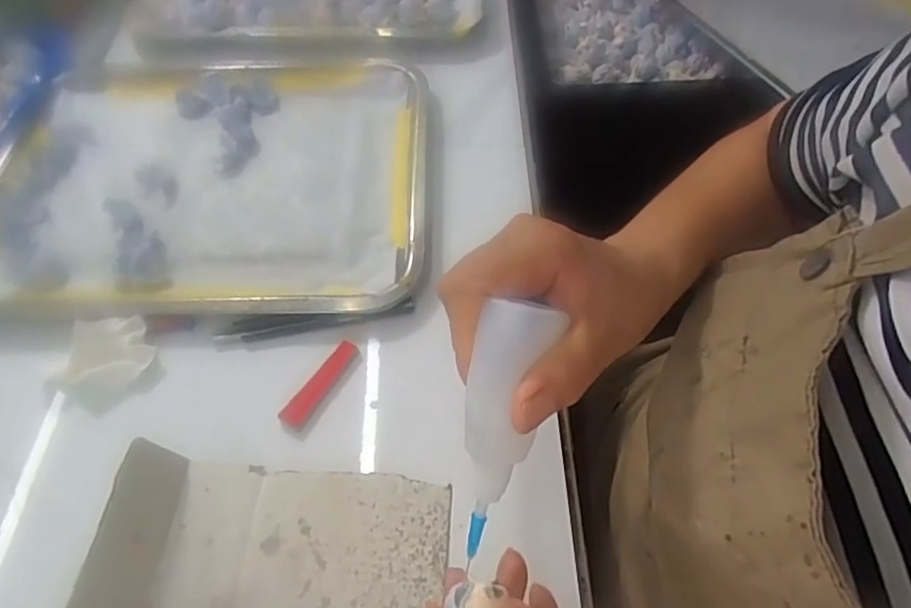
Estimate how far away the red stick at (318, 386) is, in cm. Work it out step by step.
Edges: (357, 346), (284, 427)
Physical span across the view ≈ 7.0 cm
Span in the image = sqrt((357 - 284)^2 + (427 - 346)^2) = 109 px
Focal length ≈ 600 px
Distance = focal length * physical span / span in the image = 600 * 7.0 / 109 = 38.5 cm
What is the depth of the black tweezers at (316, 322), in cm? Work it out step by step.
Edges: (214, 333), (413, 308)
Physical span across the view ≈ 13.7 cm
Span in the image = sqrt((413 - 214)^2 + (333 - 308)^2) = 201 px
Distance = focal length * physical span / span in the image = 600 * 13.7 / 201 = 40.9 cm
